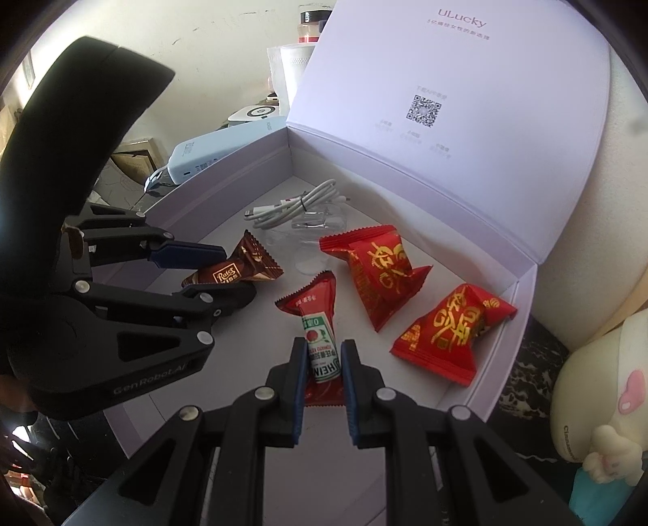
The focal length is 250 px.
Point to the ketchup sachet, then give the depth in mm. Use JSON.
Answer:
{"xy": [317, 324], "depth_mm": 119}

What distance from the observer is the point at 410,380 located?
0.440 ft

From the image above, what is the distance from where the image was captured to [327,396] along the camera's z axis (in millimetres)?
106

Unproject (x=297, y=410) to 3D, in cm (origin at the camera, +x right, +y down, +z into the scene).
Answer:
(-0.8, 4.1, 7.0)

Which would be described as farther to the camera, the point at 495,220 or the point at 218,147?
the point at 218,147

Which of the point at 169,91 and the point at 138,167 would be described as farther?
the point at 138,167

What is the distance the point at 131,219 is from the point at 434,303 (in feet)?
0.676

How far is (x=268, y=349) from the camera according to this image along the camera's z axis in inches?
5.79

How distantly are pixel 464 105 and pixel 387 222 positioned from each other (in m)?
0.108

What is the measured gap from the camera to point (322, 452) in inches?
4.56

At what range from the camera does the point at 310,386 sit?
4.18 inches

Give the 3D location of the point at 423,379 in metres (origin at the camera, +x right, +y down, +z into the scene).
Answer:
(0.062, 0.061, 0.133)

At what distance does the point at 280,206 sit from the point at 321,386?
0.115 metres

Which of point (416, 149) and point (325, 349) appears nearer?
point (325, 349)

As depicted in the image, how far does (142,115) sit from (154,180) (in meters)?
0.546

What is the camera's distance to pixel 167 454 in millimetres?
47

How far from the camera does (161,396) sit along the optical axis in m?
0.129

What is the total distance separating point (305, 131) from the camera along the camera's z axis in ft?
0.584
